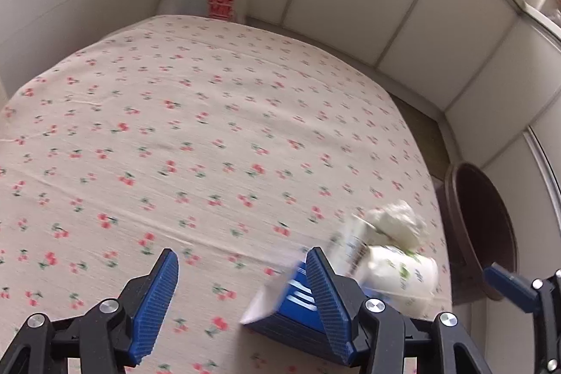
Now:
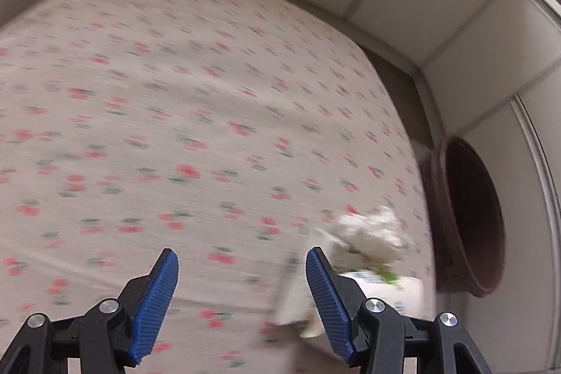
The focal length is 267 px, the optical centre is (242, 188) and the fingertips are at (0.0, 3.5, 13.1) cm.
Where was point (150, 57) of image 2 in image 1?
[223, 85]
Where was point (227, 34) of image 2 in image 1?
[280, 75]
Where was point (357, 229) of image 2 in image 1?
[382, 215]
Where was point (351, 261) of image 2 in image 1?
[378, 240]
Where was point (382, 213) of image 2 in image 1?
[401, 205]
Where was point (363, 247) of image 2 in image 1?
[387, 230]
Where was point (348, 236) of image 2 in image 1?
[375, 221]
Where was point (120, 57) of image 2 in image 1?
[199, 82]
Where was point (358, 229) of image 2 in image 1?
[383, 214]
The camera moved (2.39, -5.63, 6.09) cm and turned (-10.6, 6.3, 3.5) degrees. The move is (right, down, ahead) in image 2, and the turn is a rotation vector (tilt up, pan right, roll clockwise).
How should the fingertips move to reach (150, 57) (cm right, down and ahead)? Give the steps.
In image 1: (223, 85)
Lens distortion: too large to triangulate
Depth by eye ≈ 22.9 cm
Right of the camera ≈ -9.1 cm
Down from the camera ≈ -13.0 cm
Offset = (right, down, depth) − fingertips = (-9.1, -13.0, 22.9) − (0.0, 3.5, 13.1) = (-9.1, -16.5, 9.8) cm
If I closed now, would that point be between the fingertips? no
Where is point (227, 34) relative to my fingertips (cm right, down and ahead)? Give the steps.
In image 1: (280, 75)
Lens distortion: too large to triangulate
Depth by eye ≈ 27.2 cm
Right of the camera ≈ -1.8 cm
Down from the camera ≈ -17.9 cm
Offset = (right, down, depth) − fingertips = (-1.8, -17.9, 27.2) − (0.0, 3.5, 13.1) = (-1.8, -21.4, 14.1) cm
If I closed now, would that point be between the fingertips? no
